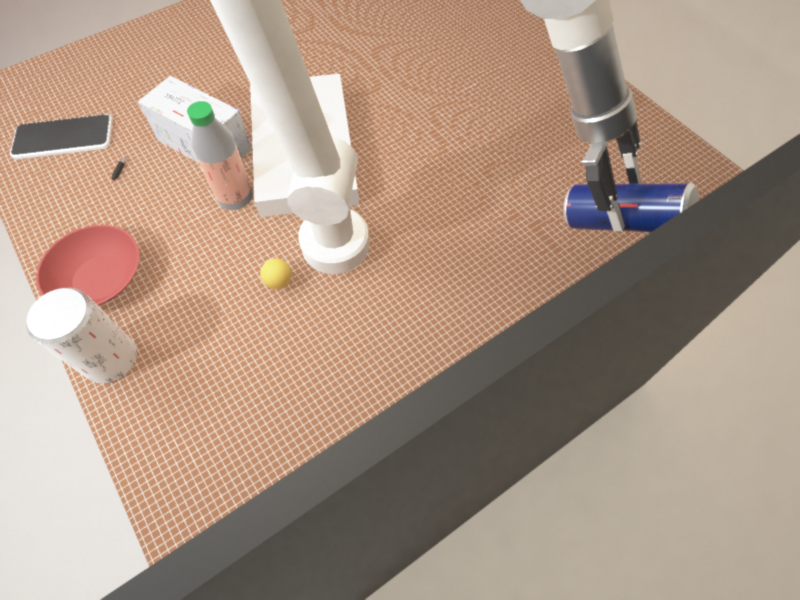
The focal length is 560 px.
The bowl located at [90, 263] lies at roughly 747 mm from the camera.
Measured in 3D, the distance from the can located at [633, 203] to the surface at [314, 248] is 383 mm.
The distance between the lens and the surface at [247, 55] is 473 mm.
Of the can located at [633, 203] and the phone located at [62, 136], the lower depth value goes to the can.
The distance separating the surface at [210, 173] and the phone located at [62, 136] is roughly 311 mm.
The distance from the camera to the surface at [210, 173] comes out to 729 mm.
